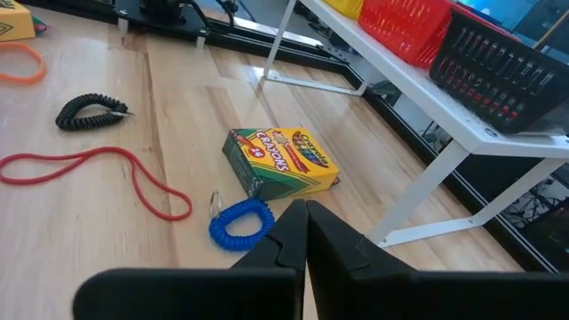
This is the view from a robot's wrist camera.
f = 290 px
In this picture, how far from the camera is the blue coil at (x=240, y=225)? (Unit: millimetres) Close to 233mm.
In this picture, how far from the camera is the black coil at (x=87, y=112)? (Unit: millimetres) Close to 259mm.
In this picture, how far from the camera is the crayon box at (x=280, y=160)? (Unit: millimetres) Close to 272mm.
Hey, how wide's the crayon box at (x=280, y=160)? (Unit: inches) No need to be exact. The crayon box at (x=280, y=160): about 4in.
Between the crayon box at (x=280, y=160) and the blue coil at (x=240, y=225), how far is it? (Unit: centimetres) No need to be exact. That's roughly 7cm.
